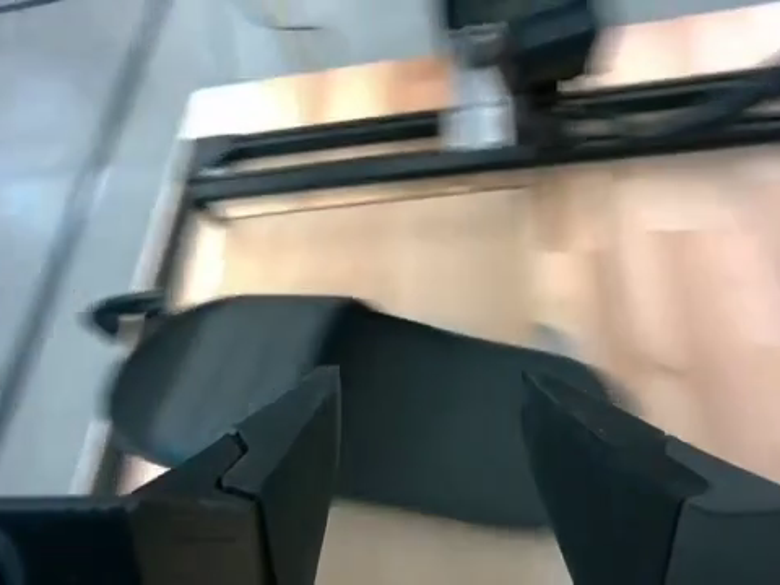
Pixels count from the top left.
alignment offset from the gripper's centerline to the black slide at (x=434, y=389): right by 1.5 centimetres; down by 7.7 centimetres
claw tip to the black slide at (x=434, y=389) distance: 15.7 centimetres
